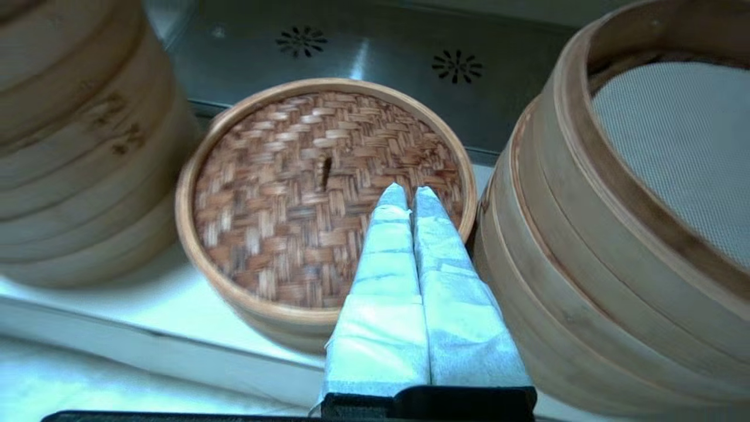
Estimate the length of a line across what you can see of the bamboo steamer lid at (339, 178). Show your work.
True span ≈ 26.3 cm
Edges: (209, 280), (429, 110)
Span in pixels = √((429 - 209)² + (280 - 110)²) = 278 px
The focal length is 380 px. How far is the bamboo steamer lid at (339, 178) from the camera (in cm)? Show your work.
Distance = focal length × true span / span in pixels = 380 × 26.3 / 278 = 35.9 cm
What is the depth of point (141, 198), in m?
0.353
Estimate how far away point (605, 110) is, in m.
0.258
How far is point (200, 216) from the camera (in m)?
0.329
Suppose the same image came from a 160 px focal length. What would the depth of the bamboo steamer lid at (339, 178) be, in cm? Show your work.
Distance = focal length × true span / span in pixels = 160 × 26.3 / 278 = 15.1 cm
